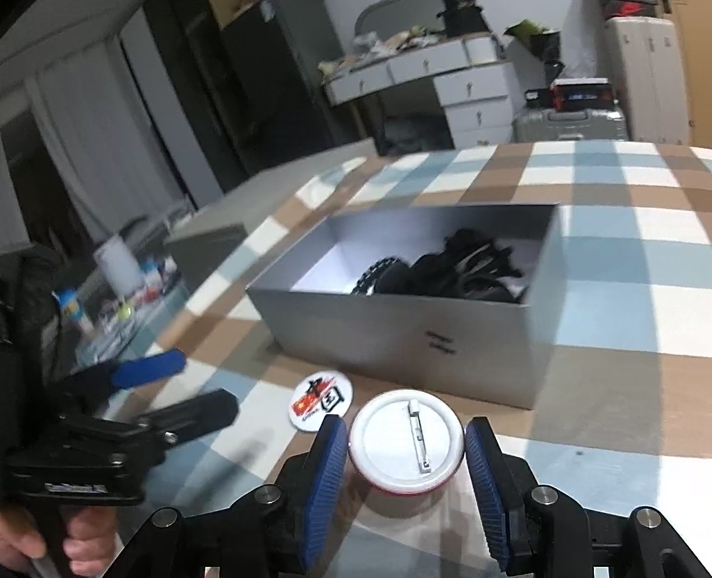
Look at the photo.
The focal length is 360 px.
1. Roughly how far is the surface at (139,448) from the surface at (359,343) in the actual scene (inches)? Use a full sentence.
A string stretched from the surface at (139,448) to the surface at (359,343) would measure 4.9 in.
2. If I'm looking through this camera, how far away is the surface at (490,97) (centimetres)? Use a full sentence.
In camera coordinates, the surface at (490,97) has a depth of 141.7 cm.
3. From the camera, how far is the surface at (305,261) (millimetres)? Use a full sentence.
From the viewpoint of this photo, the surface at (305,261) is 274 mm away.
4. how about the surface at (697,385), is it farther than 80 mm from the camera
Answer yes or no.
yes
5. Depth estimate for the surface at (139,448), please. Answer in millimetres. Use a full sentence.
In this image, the depth of the surface at (139,448) is roughly 113 mm.
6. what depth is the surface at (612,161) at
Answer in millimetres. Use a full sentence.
The surface at (612,161) appears at a camera distance of 352 mm.
